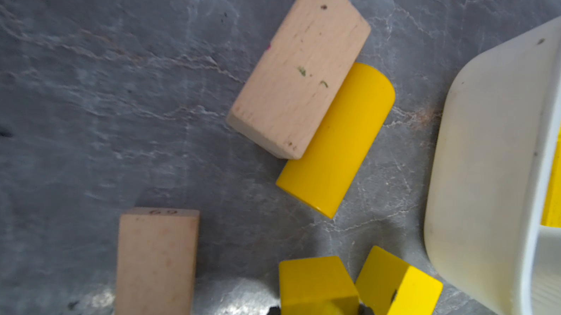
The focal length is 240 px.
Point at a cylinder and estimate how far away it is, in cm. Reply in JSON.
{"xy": [339, 141], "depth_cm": 9.9}
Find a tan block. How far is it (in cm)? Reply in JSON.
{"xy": [298, 72], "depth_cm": 8.6}
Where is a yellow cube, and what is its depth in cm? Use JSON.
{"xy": [314, 284], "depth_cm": 9.0}
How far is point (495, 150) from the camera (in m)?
0.112
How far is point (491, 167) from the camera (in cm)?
11.4
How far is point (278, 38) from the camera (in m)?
0.082
